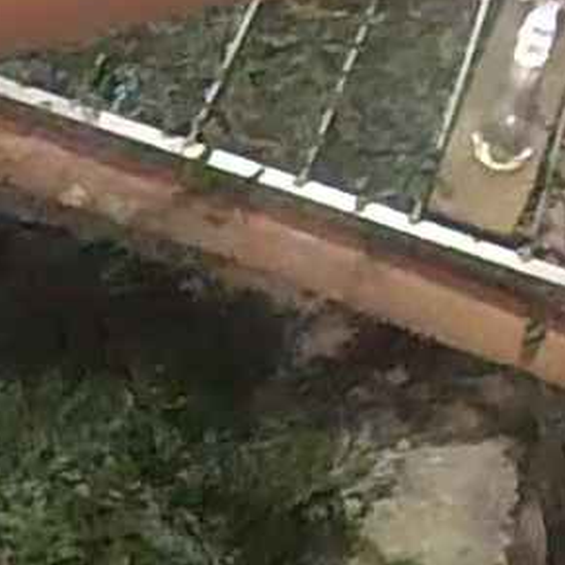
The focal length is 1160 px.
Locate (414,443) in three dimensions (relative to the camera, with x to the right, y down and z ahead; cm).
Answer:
(6.9, 8.4, 61.1)

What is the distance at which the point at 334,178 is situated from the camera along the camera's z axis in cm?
62.7

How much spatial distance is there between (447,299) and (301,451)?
110 mm

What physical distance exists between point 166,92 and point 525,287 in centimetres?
22.2

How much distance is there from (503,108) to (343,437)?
0.202 m

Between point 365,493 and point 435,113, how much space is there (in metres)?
0.217

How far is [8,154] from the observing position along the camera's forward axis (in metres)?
0.620

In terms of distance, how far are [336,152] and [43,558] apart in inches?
10.25

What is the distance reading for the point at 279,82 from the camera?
652 mm

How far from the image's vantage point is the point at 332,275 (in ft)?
2.008

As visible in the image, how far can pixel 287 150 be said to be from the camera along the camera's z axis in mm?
632

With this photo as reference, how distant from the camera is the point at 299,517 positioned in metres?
0.582

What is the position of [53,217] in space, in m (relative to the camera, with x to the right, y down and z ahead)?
(-0.118, -0.035, 0.629)

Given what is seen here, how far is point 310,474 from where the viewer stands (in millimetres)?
606

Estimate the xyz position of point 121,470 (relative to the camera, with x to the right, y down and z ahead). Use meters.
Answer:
(-0.074, 0.088, 0.567)

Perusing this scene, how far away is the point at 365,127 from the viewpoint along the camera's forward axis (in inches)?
25.39

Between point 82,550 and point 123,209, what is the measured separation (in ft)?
0.612

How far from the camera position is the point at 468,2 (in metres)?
0.692
